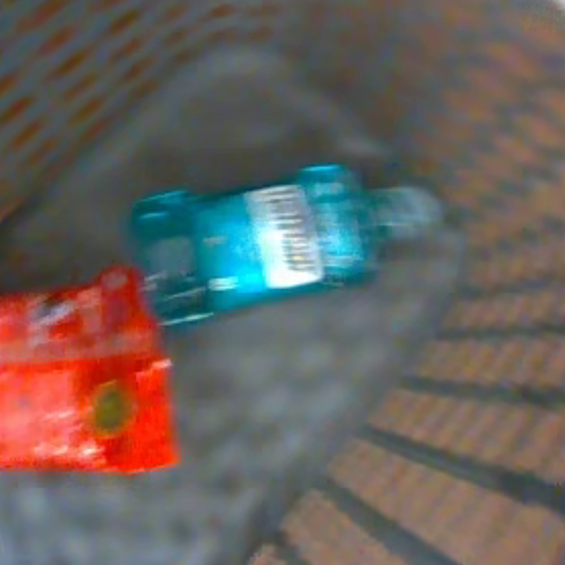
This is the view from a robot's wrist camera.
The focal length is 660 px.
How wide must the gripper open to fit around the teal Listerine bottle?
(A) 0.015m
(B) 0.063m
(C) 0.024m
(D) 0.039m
(B) 0.063m
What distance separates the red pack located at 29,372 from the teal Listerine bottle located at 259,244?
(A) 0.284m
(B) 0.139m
(B) 0.139m
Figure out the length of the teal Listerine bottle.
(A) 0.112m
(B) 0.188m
(B) 0.188m
